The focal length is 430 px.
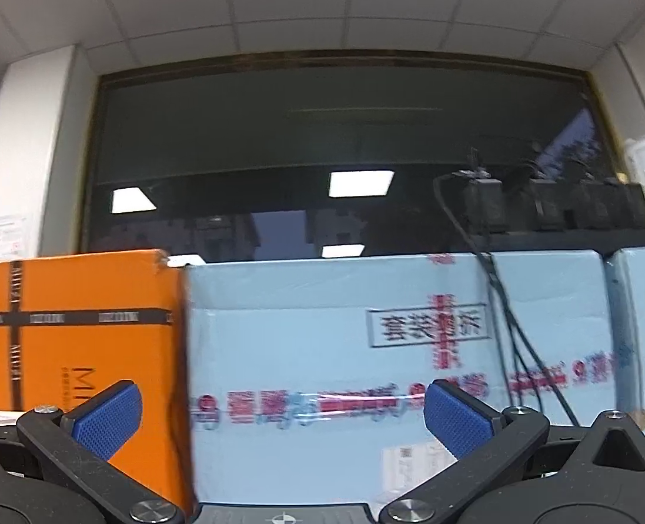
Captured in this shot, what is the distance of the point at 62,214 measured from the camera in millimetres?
1928

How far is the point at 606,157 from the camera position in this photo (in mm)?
2413

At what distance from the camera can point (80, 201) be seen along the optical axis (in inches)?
83.51

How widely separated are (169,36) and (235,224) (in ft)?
3.799

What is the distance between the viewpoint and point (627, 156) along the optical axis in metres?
1.798

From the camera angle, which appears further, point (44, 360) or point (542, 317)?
point (542, 317)

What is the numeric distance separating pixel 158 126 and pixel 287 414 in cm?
242.4

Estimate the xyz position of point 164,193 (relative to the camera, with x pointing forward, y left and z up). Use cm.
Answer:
(244.4, 91.9, 40.7)

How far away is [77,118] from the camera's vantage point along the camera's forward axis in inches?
81.85

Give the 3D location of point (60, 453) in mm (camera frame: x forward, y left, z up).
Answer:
(65, 47, -35)

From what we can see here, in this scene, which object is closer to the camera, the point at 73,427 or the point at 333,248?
the point at 73,427

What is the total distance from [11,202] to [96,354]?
1899 millimetres

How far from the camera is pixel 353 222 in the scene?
255.8 cm

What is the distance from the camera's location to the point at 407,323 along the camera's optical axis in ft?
1.383

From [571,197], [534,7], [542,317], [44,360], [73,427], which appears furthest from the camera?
[534,7]

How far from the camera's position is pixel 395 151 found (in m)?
2.534

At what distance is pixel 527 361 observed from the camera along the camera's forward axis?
0.420 m

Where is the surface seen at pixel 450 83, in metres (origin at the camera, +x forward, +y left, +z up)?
(2.550, -0.828, 1.124)

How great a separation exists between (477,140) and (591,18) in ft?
3.748

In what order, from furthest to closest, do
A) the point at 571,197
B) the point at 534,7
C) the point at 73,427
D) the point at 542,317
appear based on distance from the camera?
the point at 534,7
the point at 571,197
the point at 542,317
the point at 73,427

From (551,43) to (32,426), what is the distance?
3026 millimetres

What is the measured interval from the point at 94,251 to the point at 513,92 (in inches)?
109.39

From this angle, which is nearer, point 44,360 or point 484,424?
point 484,424
